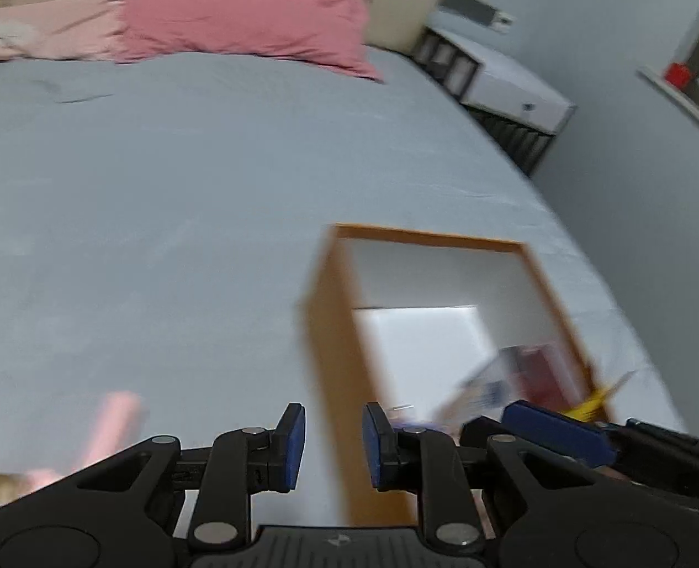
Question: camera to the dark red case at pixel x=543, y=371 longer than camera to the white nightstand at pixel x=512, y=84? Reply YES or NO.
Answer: NO

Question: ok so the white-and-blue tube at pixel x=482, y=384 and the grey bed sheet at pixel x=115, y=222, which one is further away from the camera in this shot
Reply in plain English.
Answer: Measured from the camera, the farther of the white-and-blue tube at pixel x=482, y=384 and the grey bed sheet at pixel x=115, y=222 is the grey bed sheet.

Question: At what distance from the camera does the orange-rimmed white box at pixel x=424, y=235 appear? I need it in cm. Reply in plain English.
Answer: The orange-rimmed white box at pixel x=424, y=235 appears at a camera distance of 35.2 cm.

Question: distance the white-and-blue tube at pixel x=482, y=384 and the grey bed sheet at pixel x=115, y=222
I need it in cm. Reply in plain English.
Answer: The distance separating the white-and-blue tube at pixel x=482, y=384 and the grey bed sheet at pixel x=115, y=222 is roughly 41.8 cm.

